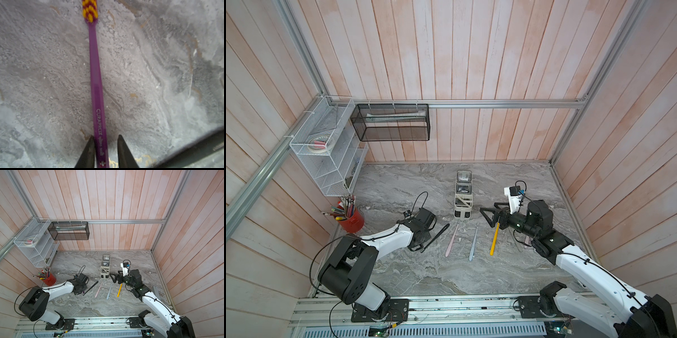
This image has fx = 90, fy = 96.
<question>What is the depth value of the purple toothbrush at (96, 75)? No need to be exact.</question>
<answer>about 9cm</answer>
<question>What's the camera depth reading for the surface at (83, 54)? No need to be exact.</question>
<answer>about 9cm</answer>
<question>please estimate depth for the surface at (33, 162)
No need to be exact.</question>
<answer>about 9cm</answer>
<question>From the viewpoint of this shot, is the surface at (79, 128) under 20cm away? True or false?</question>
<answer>true</answer>
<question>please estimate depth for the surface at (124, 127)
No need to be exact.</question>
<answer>about 10cm</answer>
